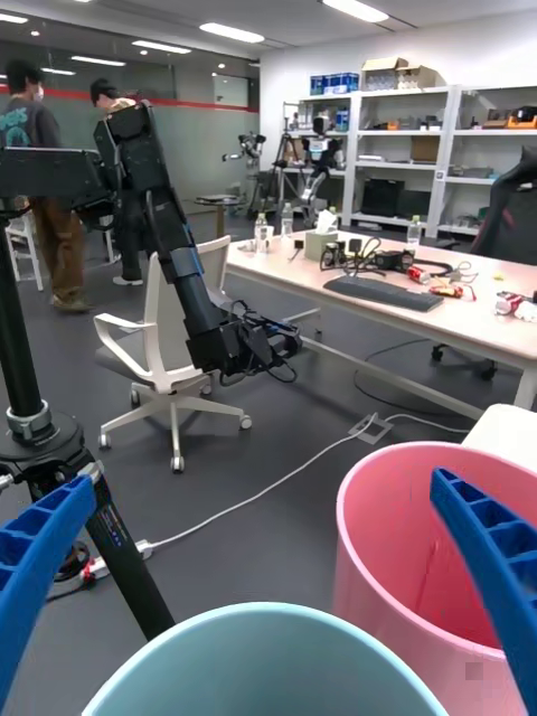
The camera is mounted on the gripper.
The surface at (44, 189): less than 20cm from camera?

no

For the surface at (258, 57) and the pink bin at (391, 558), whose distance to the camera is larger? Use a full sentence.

Of the surface at (258, 57) and the pink bin at (391, 558), the more remote from the camera is the surface at (258, 57).

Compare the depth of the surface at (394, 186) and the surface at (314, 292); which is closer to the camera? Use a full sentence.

Of the surface at (394, 186) and the surface at (314, 292), the one in front from the camera's view is the surface at (314, 292).

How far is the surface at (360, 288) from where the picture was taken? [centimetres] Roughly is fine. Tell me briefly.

The depth of the surface at (360, 288) is 167cm.

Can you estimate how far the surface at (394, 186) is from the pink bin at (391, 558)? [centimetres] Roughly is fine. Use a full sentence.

The pink bin at (391, 558) and the surface at (394, 186) are 712cm apart.

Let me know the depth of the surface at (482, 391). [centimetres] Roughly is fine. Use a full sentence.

Relative to the camera, the surface at (482, 391) sits at a depth of 249cm.

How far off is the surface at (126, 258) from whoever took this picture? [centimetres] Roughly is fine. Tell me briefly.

The surface at (126, 258) appears at a camera distance of 426cm.

